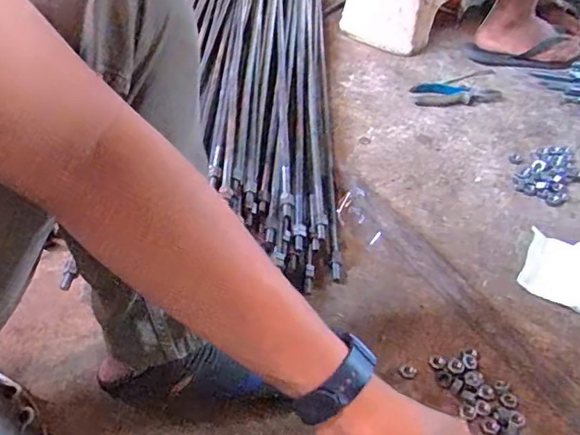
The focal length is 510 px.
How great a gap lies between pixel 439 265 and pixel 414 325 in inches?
4.34

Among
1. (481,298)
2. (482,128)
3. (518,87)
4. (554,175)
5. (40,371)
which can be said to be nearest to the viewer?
(40,371)

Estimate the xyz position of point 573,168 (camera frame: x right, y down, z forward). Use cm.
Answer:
(49.5, -8.6, 92.4)

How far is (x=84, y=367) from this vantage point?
0.62 m

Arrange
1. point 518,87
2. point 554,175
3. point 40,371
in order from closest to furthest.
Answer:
point 40,371, point 554,175, point 518,87

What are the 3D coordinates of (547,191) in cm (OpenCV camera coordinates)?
(43.2, -4.4, 88.5)

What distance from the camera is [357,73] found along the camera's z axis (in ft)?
3.61

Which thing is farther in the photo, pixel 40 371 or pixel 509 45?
pixel 509 45

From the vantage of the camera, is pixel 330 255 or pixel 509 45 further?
pixel 509 45

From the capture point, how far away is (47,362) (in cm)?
61.8

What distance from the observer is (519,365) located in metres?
0.66

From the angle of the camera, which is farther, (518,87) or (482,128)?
(518,87)

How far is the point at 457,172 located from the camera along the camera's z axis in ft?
3.00

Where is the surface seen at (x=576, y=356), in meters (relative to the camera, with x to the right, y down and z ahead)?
(0.369, 0.180, 0.673)

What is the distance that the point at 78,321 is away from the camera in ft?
2.17

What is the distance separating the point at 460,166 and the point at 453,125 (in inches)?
4.54

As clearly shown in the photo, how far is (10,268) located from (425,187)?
69.2 centimetres

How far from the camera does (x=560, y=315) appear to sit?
28.19 inches

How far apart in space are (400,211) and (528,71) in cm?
54.1

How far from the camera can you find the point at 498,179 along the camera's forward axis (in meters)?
0.91

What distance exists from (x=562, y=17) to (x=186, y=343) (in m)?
1.22

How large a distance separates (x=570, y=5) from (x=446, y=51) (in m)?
0.35

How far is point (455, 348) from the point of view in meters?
0.68
